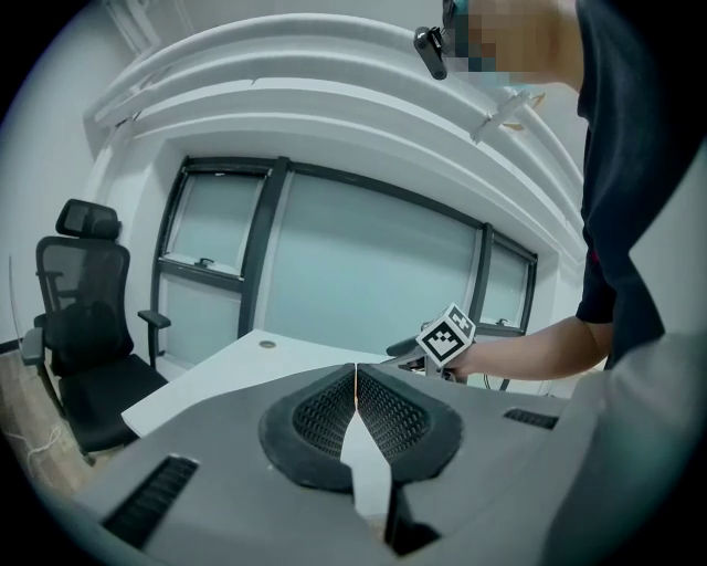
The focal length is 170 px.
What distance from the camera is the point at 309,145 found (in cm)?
80.5

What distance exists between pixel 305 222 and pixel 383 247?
0.572m

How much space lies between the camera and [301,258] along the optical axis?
109.0 cm

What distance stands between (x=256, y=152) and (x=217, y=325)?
1281 millimetres

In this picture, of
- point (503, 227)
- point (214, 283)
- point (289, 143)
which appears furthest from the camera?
point (503, 227)

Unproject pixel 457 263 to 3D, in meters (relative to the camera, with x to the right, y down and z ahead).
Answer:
(0.843, -0.150, 1.250)

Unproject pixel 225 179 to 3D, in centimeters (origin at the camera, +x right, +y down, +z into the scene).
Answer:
(-99.2, -78.2, 96.6)

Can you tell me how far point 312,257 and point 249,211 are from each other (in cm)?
57.1

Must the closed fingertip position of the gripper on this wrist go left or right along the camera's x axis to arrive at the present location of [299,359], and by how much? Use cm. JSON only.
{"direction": "left", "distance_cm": 20.9}

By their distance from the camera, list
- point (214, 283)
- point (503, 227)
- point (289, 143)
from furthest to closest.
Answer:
point (503, 227), point (214, 283), point (289, 143)

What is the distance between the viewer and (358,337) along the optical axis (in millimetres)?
1168

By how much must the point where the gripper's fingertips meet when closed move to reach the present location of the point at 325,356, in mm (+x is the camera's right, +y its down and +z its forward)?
(-129, 245, 518)

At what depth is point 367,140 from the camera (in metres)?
0.768

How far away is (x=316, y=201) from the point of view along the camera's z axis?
1.084m

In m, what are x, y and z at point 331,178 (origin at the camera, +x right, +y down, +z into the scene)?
(-0.168, -0.733, 1.067)

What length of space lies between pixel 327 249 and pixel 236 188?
841 mm

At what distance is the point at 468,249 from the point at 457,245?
127 mm

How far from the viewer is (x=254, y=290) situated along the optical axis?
3.221ft

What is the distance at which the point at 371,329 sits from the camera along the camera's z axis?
3.867 ft

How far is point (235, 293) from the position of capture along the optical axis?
101.9cm

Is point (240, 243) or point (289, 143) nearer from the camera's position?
point (289, 143)

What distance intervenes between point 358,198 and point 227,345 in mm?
1459

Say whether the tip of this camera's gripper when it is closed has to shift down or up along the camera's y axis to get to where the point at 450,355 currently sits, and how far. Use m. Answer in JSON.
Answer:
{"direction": "down", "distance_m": 0.065}

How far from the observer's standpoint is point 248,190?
1.000 meters

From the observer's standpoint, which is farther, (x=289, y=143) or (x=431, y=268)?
(x=431, y=268)

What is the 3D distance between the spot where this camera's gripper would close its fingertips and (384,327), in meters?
1.137

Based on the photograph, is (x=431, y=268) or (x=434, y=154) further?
(x=431, y=268)
